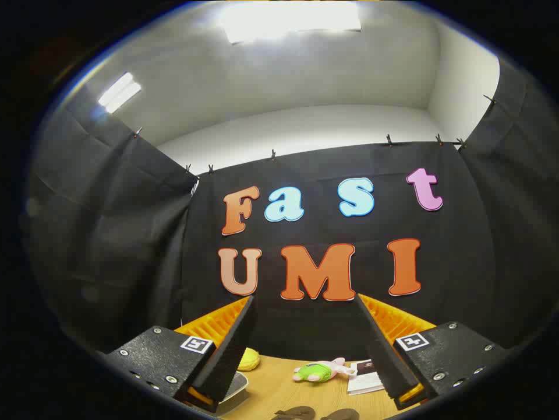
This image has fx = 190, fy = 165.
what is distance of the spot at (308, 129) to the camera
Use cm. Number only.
223.9
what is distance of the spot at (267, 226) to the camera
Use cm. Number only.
107.6
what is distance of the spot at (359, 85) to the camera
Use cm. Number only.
188.1
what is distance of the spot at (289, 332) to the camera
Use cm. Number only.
74.8
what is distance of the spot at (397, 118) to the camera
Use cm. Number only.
192.1
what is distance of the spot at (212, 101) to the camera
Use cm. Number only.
242.0
